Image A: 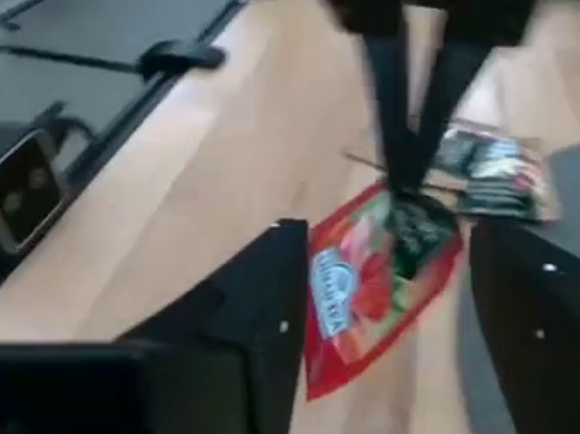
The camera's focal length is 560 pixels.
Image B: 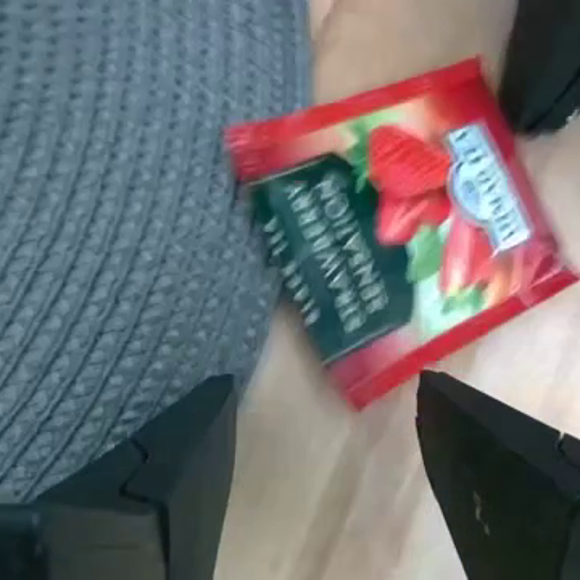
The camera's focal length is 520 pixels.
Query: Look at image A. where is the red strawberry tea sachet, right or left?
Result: Right.
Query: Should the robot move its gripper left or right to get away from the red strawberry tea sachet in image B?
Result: Left.
